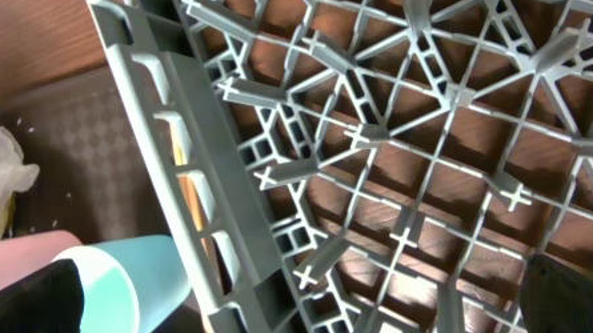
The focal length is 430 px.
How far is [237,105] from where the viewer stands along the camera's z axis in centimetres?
31.8

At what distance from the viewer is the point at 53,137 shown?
385 millimetres

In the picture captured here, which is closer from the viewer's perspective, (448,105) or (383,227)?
(448,105)

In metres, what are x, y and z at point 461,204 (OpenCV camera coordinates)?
(0.105, 0.024, 0.275)

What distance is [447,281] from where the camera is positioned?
0.919ft

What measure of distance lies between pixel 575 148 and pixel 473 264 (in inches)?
3.58

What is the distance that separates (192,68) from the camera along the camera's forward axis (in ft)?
0.991

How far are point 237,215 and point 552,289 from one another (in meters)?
0.218

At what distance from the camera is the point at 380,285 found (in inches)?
11.70

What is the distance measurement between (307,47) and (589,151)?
0.589 ft

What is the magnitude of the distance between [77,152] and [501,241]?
1.112ft

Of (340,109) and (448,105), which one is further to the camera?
(340,109)

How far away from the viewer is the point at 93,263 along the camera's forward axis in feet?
0.931

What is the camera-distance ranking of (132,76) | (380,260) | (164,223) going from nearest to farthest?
1. (132,76)
2. (380,260)
3. (164,223)

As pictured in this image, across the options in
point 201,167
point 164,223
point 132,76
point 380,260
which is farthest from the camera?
point 164,223

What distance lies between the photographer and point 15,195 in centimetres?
40.2

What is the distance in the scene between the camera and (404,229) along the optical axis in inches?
10.42

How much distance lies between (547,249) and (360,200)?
4.53 inches

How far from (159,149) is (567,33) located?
20.9 centimetres

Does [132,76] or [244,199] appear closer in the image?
[132,76]

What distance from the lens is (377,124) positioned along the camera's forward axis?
11.01 inches

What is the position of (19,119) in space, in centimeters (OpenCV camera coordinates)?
(-25.6, -4.4, 39.7)

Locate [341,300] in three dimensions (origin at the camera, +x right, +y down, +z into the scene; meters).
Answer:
(0.030, 0.088, 0.294)
